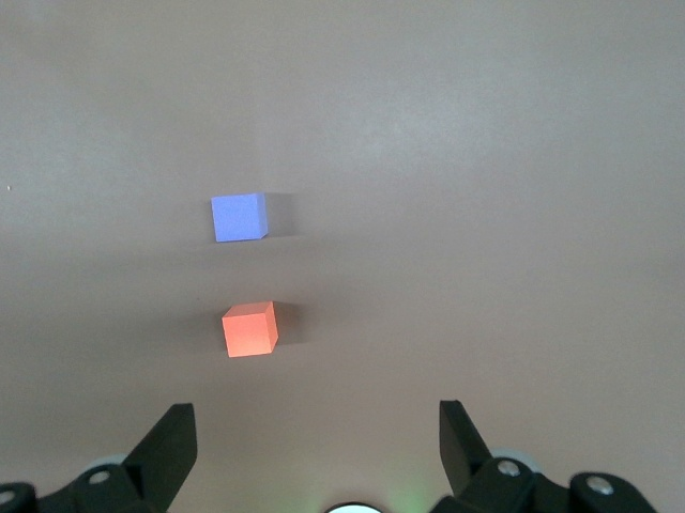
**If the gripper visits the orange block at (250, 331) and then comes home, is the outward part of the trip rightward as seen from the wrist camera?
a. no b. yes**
a. no

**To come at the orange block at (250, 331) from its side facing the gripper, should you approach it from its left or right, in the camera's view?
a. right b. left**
a. right

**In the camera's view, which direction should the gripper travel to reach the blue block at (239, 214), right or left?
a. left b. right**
a. left

